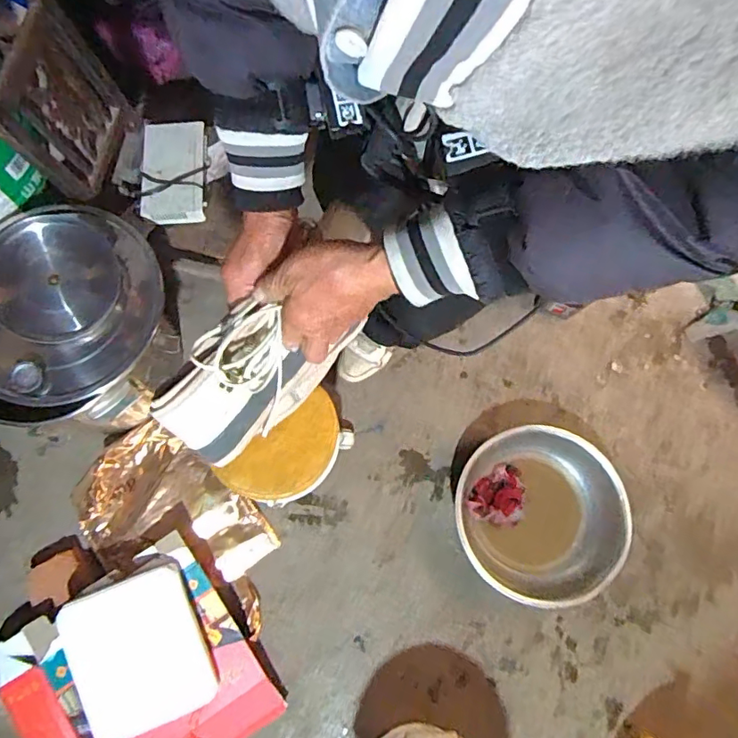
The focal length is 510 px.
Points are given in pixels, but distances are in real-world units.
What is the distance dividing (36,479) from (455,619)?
39.64 inches

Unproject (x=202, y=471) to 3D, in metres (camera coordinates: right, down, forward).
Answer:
(-0.384, 0.234, 1.162)

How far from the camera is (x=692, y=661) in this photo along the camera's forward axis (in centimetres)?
120.0

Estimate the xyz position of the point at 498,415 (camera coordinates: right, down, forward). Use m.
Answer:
(0.301, 0.107, 1.257)

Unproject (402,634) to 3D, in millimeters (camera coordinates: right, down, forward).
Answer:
(66, 566, 1149)

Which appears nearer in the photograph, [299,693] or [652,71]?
[652,71]

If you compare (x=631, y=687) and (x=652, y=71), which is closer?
(x=652, y=71)

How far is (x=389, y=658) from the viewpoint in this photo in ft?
3.739

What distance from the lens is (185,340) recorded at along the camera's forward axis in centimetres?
125.9

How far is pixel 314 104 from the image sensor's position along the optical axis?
41.5cm

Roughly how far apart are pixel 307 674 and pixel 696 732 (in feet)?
2.662

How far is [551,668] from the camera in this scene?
117.5 centimetres

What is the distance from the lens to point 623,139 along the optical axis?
205mm

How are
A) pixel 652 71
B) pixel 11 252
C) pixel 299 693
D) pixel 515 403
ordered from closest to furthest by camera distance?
pixel 652 71
pixel 11 252
pixel 299 693
pixel 515 403

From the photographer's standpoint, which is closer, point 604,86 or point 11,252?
point 604,86

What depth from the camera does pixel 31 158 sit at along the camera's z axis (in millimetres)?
814

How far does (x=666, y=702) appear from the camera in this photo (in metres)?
1.176

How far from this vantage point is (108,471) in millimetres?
1134

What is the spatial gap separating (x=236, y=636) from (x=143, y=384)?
547mm

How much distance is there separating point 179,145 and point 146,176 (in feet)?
0.326

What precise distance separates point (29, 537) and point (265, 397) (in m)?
0.981

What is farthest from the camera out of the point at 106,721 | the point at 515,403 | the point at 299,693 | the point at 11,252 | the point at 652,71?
the point at 515,403

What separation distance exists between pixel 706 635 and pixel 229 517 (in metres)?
1.062
